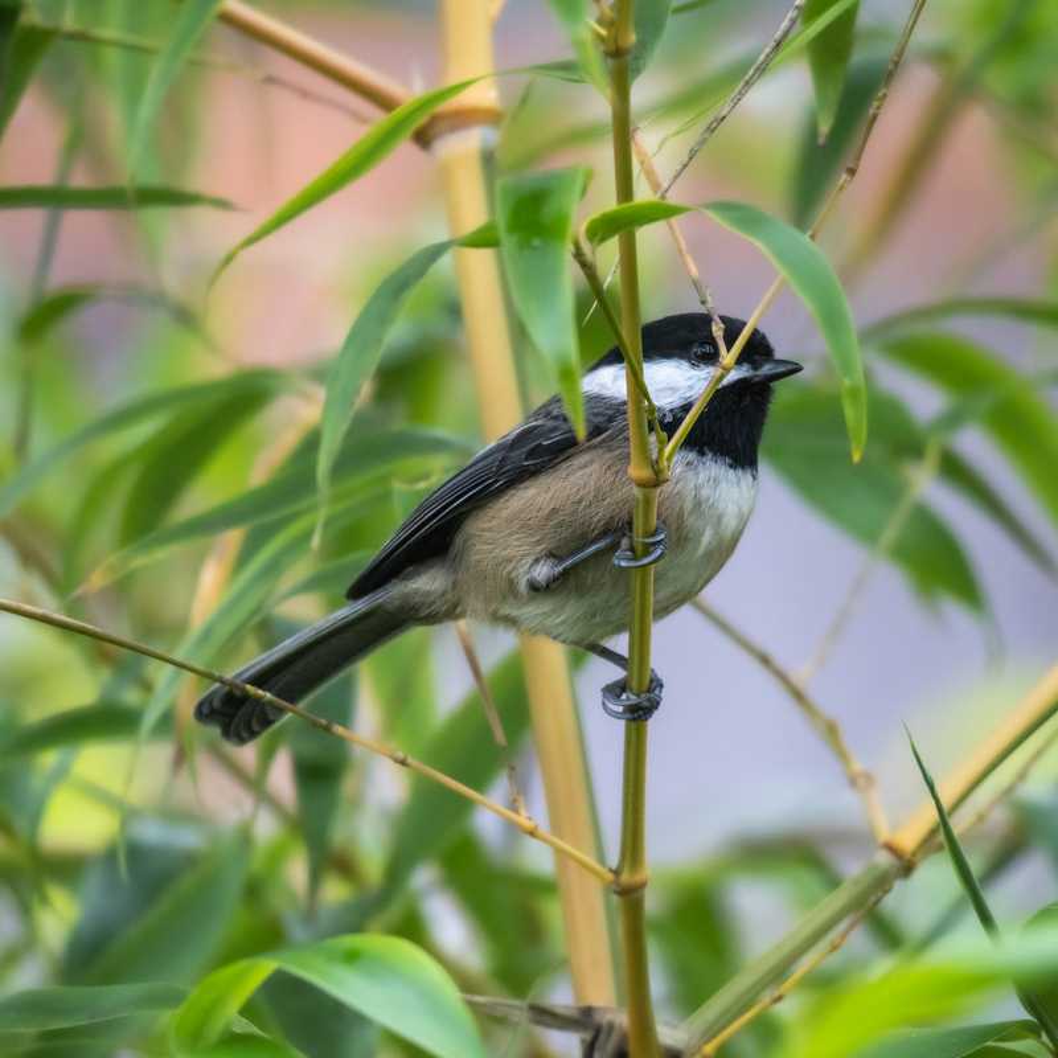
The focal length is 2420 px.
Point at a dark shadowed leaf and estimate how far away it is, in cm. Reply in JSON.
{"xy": [364, 356], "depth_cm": 40.9}
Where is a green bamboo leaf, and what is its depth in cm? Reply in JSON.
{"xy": [791, 269], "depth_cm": 37.0}
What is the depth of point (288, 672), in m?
0.549
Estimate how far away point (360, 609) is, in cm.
55.3
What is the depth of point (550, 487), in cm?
55.4
